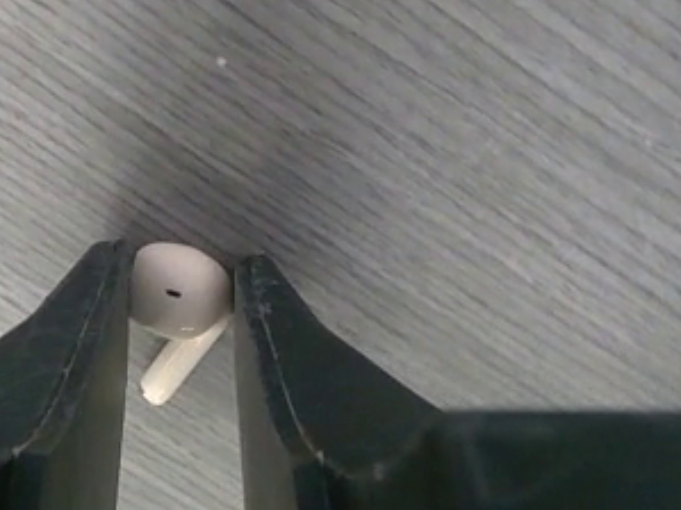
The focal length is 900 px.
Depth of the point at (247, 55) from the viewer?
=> roughly 13.5 cm
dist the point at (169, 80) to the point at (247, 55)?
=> roughly 1.3 cm
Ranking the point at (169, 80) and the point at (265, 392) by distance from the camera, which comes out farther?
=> the point at (169, 80)
